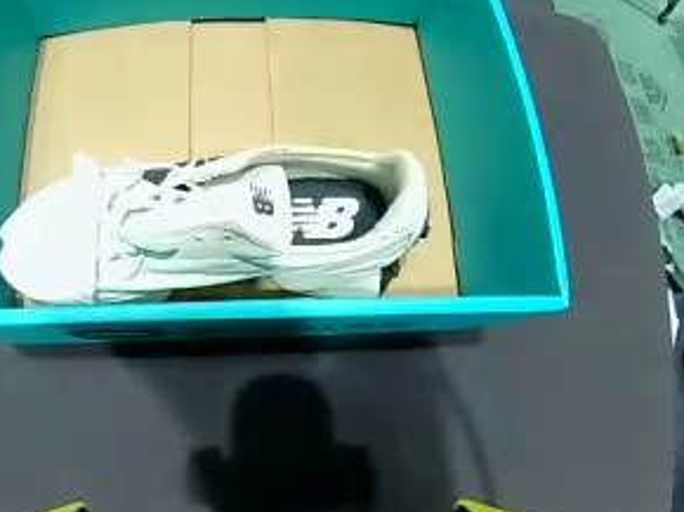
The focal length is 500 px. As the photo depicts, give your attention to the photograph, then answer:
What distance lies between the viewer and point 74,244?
0.279 metres

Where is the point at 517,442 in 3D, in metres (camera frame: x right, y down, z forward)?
(0.155, 0.152, 0.388)

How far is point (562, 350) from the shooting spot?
0.418 metres

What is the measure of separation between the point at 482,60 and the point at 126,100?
284 millimetres

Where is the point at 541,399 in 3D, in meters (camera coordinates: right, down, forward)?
(0.178, 0.119, 0.402)

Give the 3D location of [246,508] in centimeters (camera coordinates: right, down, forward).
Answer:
(-6.8, 18.5, 33.0)

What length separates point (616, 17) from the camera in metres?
1.710

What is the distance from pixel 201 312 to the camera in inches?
8.78

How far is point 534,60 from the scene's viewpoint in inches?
19.51

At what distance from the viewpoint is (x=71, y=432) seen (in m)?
0.314

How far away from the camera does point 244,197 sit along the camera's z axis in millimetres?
292

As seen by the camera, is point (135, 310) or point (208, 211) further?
point (208, 211)

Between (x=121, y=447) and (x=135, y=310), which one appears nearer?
(x=135, y=310)

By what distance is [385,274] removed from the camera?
0.360m

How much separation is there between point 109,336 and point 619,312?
17.82 inches

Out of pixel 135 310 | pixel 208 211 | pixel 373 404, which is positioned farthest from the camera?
pixel 373 404

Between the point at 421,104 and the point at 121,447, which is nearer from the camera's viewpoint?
the point at 121,447

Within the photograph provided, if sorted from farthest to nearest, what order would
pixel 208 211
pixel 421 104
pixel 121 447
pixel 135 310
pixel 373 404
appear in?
pixel 421 104 > pixel 373 404 > pixel 121 447 > pixel 208 211 > pixel 135 310

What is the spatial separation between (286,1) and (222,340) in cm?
29.8

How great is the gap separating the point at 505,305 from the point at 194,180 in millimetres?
189

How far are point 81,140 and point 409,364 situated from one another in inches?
12.64

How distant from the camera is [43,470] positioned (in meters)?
0.302

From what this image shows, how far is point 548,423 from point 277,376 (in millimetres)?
243
